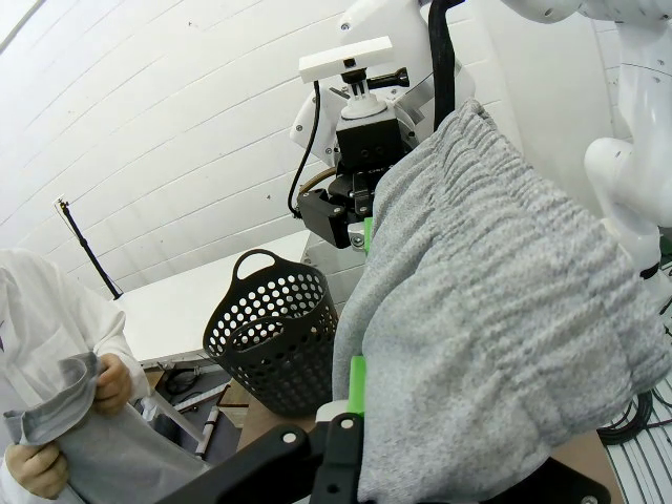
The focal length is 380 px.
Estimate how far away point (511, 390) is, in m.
0.080
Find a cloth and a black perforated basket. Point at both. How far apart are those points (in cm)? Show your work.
Cloth: at (530, 373), depth ≈ 7.9 cm
Black perforated basket: at (250, 326), depth ≈ 72.1 cm
Offset in the image plane ≈ 23.7 cm
Depth offset = 72.1 − 7.9 = 64.2 cm
Distance = √(offset in the image plane² + depth offset²) = √(23.7² + 64.2²) = 68.4 cm
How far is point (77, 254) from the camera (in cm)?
196.3
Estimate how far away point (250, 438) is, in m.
0.633
